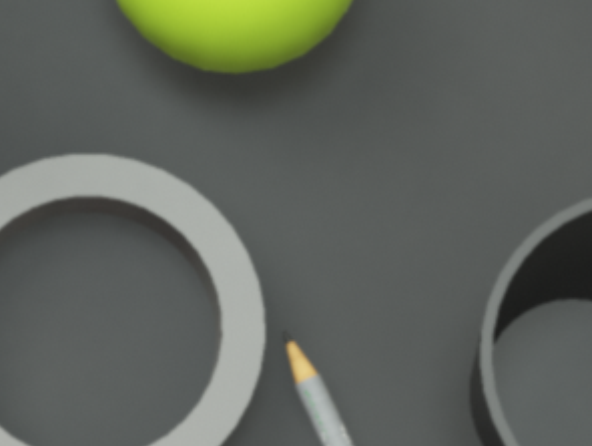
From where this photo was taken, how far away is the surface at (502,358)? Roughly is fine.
~618 millimetres

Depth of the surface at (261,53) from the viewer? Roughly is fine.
~586 millimetres

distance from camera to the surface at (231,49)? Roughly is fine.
~582 millimetres

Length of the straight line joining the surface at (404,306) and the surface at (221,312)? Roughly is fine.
~62 millimetres

